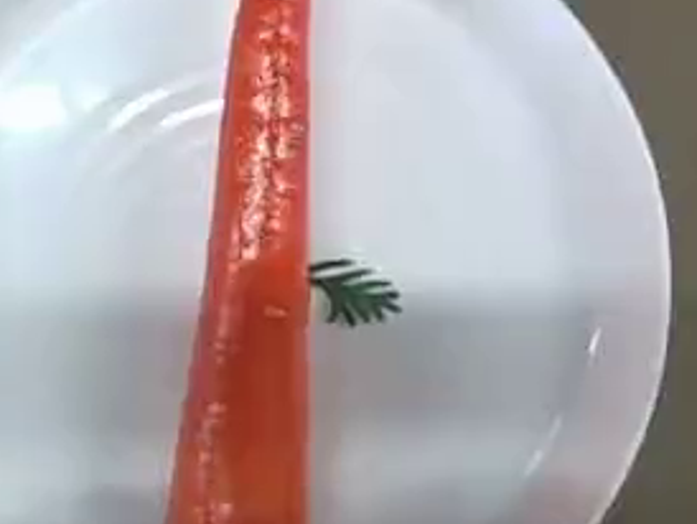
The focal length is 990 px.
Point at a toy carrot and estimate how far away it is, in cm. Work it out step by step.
Pixel: (235, 512)
Endpoints: (193, 349), (305, 350)
Size in pixels = √((305 − 193)² + (350 − 349)²) = 112 px
Actual size ≈ 2.3 cm
Distance = focal length × actual size ÷ size in pixels = 990 × 2.3 ÷ 112 = 20.3 cm
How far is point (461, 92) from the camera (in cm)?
23.1
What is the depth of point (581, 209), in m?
0.23
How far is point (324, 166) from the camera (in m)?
0.23
